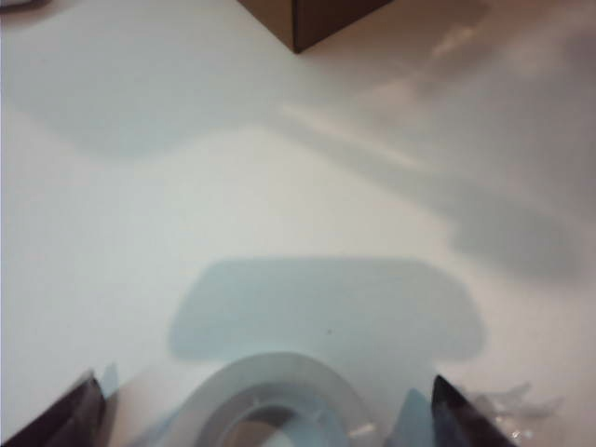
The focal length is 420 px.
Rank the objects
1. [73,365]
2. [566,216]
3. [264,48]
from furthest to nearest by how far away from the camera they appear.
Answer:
[264,48] → [566,216] → [73,365]

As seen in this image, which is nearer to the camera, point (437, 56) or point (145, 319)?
point (145, 319)

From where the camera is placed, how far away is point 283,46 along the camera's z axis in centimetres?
15.8

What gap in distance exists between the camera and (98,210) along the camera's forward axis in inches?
5.01

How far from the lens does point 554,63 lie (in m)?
0.16

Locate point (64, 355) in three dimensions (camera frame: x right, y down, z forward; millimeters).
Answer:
(-62, 34, 110)

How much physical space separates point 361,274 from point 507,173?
2.34 inches

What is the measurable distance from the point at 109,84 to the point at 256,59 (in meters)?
0.05

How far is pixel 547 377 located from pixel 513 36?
12.4 centimetres

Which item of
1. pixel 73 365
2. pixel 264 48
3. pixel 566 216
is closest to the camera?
pixel 73 365

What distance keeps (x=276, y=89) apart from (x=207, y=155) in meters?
0.04

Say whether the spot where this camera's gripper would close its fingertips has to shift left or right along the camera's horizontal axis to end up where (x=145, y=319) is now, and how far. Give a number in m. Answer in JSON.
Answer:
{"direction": "left", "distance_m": 0.034}

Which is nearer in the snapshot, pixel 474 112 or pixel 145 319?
pixel 145 319

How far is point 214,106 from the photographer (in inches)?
5.70

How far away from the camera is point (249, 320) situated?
114mm

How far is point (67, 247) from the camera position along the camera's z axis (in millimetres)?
122

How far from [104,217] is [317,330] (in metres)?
0.07

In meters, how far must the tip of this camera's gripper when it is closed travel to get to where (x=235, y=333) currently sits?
0.02

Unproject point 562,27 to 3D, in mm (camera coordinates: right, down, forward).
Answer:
(101, -77, 166)

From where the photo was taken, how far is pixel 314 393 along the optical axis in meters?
0.10

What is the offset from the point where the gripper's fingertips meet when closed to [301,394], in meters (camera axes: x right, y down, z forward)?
(0.008, 0.003, 0.007)

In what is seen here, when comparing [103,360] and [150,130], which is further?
[150,130]

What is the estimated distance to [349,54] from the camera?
157mm

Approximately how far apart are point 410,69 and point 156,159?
0.09 metres

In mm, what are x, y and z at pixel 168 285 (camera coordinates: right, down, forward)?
(-38, 17, 118)

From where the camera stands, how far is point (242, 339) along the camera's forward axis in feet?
0.37
